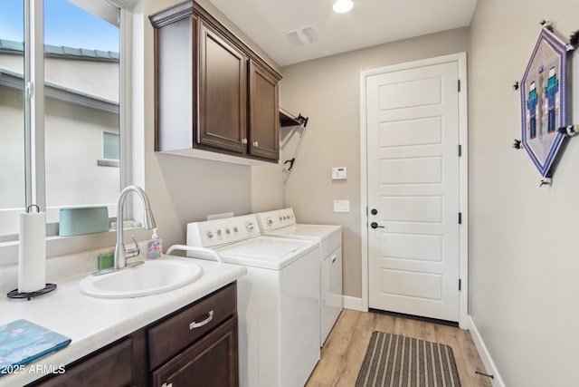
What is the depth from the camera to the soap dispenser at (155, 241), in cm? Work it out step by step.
Opposite edges: (155, 228), (154, 259)
Actual size across the view ≈ 16.6 cm
Size in the image = √((155 − 154)² + (259 − 228)²) = 31 px
Focal length ≈ 270 px
Distance from the camera = focal length × actual size ÷ size in the image = 270 × 16.6 ÷ 31 = 144.6 cm
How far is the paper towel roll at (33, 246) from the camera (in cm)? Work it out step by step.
Opposite edges: (31, 210), (31, 292)
Actual size across the view ≈ 29.0 cm
Size in the image = 292 − 210 = 82 px
Distance from the camera = focal length × actual size ÷ size in the image = 270 × 29.0 ÷ 82 = 95.5 cm
